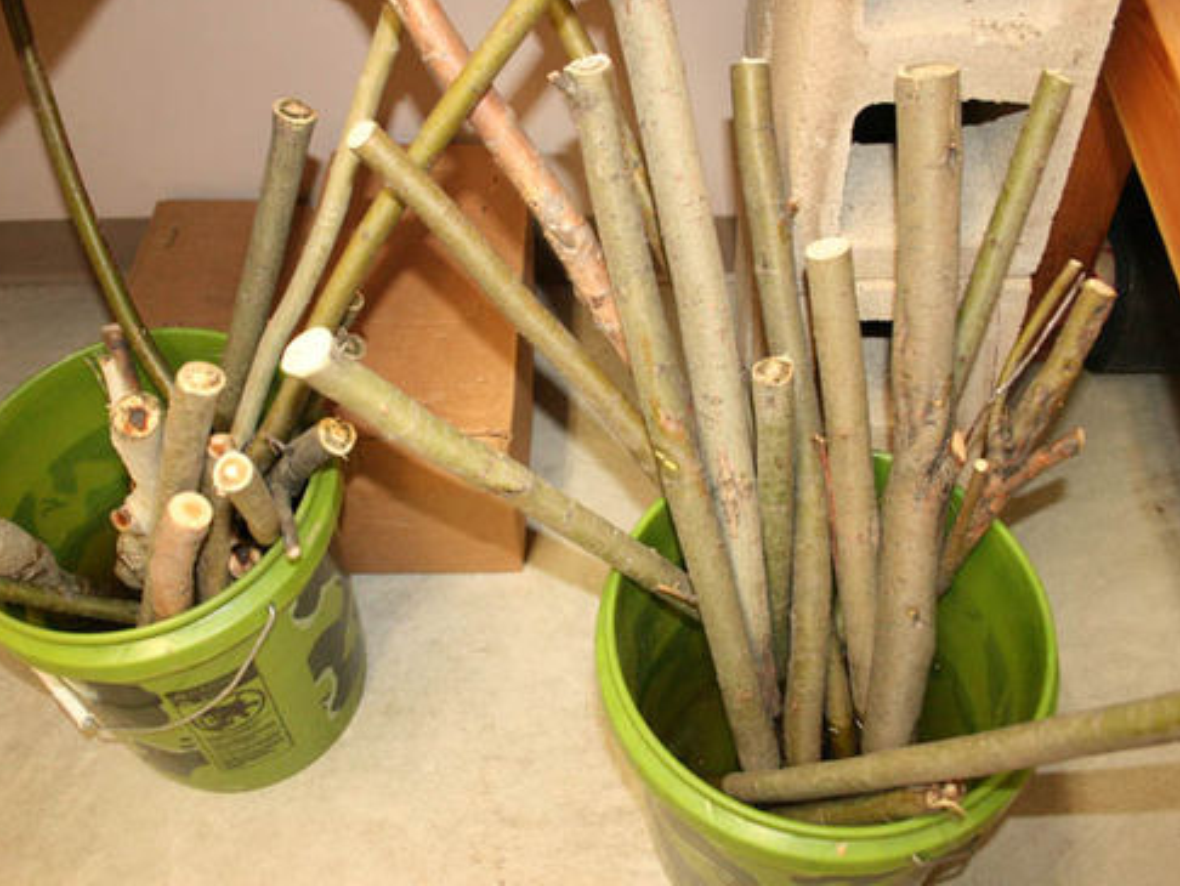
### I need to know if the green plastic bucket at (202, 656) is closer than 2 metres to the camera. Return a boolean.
True

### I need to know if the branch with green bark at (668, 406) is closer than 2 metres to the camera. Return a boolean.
True

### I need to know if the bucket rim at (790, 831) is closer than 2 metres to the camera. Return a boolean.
True

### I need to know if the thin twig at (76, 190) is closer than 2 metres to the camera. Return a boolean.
True

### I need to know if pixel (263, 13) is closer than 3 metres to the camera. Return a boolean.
True

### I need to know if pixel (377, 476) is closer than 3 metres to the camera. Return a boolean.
True

